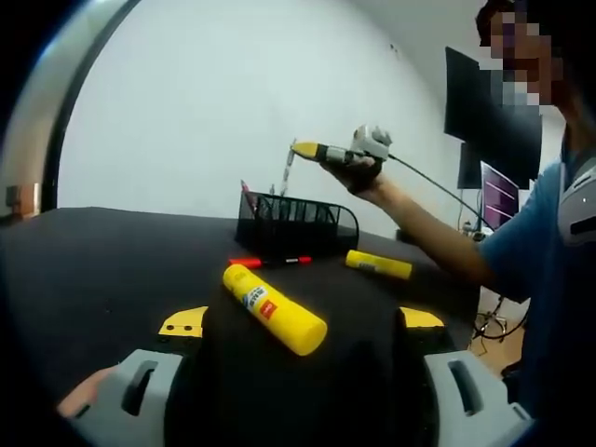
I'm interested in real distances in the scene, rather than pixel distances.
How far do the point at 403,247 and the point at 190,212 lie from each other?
28.10 inches

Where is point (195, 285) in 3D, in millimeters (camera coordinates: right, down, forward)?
(-109, 63, 172)

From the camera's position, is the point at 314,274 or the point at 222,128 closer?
the point at 314,274

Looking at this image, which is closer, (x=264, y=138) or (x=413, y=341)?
(x=413, y=341)

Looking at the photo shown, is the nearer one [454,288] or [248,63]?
[454,288]

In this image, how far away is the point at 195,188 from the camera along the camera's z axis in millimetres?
565

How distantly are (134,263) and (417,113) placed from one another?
1922 millimetres

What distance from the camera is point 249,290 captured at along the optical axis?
0.493 ft

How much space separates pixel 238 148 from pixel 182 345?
66.1cm

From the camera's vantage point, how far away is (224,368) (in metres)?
0.085

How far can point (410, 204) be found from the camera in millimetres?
324

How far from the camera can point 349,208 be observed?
1.015m

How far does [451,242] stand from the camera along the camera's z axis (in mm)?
269

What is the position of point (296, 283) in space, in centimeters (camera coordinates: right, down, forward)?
(-0.7, 7.1, 22.9)

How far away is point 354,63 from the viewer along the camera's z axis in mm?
836

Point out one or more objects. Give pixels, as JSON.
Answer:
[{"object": "black mesh holder", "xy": [296, 226]}]

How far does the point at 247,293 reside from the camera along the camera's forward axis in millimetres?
149

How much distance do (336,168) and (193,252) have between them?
29.6cm
